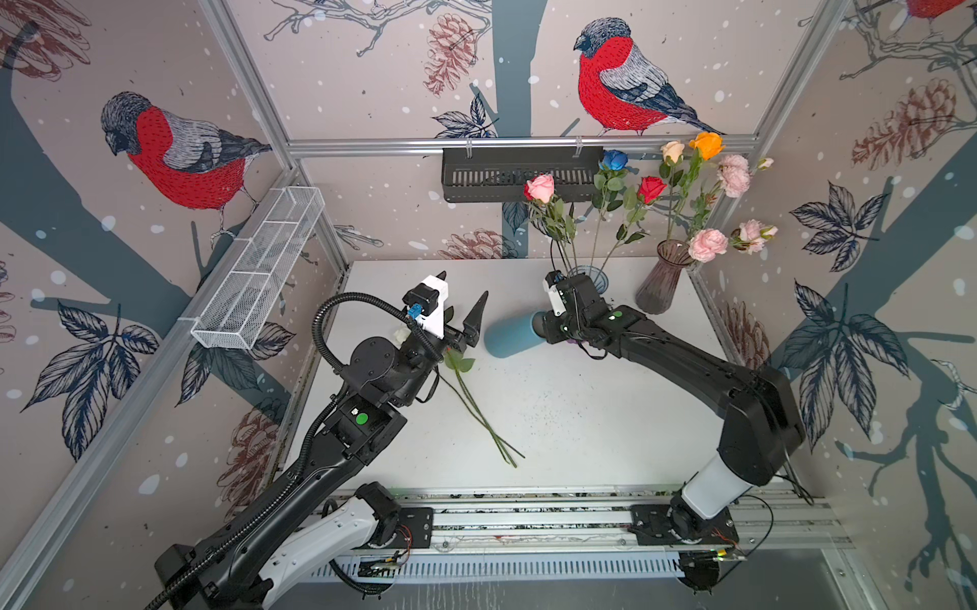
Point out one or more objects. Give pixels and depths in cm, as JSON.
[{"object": "blue artificial rose", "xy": [607, 198], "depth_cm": 87.1}, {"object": "pink artificial rose", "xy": [549, 216], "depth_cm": 84.5}, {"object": "pink grey glass vase", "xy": [656, 293], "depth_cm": 107.1}, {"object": "aluminium base rail", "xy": [554, 522], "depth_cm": 76.0}]
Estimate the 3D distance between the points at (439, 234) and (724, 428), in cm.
97.1
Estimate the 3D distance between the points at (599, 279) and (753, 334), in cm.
46.1
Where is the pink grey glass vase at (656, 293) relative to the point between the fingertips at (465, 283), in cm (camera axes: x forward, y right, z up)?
46.9, 50.8, -1.6
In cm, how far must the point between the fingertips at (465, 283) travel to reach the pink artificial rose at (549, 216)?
33.7
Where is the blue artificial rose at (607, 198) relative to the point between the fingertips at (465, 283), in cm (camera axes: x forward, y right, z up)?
26.9, 31.0, 20.8
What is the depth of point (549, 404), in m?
0.921
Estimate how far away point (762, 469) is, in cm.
45.3
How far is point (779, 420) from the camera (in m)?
0.482
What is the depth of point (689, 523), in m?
0.648
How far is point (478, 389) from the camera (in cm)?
95.1
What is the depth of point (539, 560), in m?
0.711
